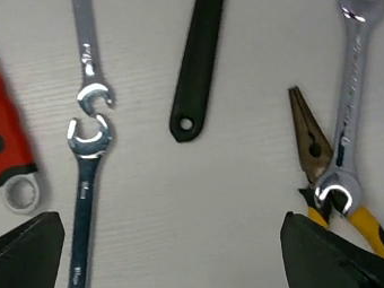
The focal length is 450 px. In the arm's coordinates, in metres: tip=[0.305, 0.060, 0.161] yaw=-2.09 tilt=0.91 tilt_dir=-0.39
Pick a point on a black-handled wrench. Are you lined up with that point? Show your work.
Black-handled wrench: pixel (201, 40)
Spot straight below the gripper: (210, 200)
Offset right in the image ≈ -0.003 m
Offset up in the image ≈ 0.109 m
Image right, in the arm's axes = (cos(yaw), sin(yaw)) = (cos(-2.09), sin(-2.09)) = (-0.496, -0.868)
Image up, in the arm's axes = (-sin(yaw), cos(yaw)) = (0.868, -0.496)
Move = offset right × image right + offset up × image up = -0.003 × (-0.496, -0.868) + 0.109 × (0.868, -0.496) = (0.096, -0.051) m
Target = tip + move = (0.305, 0.060) + (0.096, -0.051) = (0.401, 0.009) m
Distance to move = √(0.096² + (-0.051)²) = 0.109 m
Lined up (within 0.02 m)? 0.109 ≥ 0.02, so no
